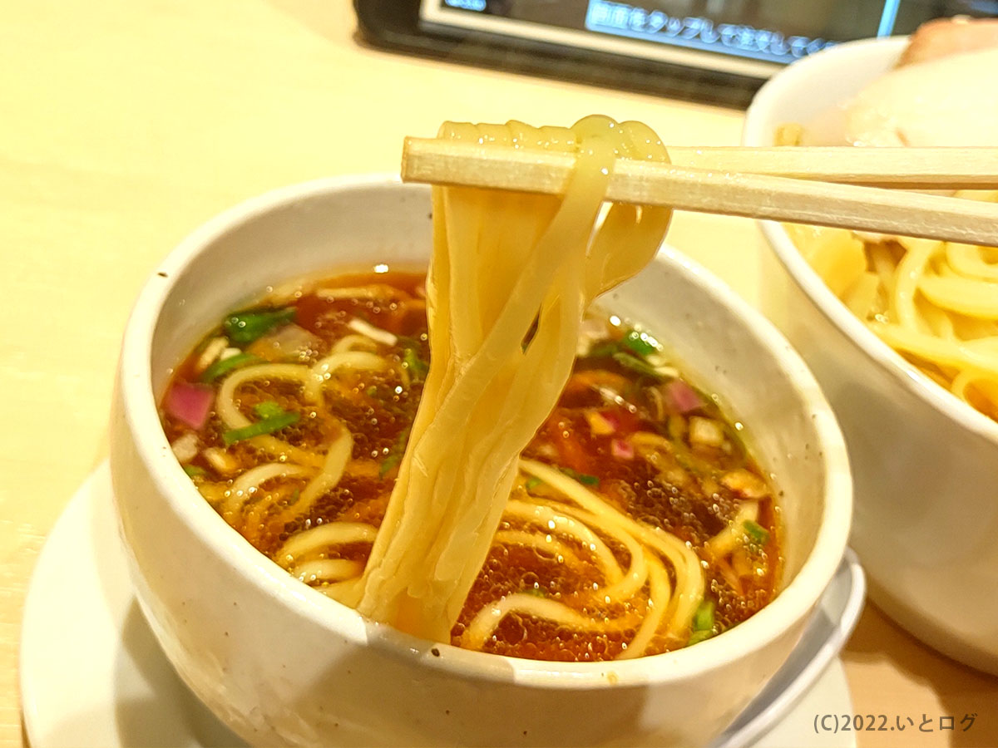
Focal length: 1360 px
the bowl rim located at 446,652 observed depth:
23 cm
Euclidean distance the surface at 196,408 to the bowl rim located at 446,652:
10 cm
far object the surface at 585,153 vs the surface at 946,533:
the surface at 946,533
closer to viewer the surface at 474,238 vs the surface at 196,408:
the surface at 474,238
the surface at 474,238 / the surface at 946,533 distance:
14 cm
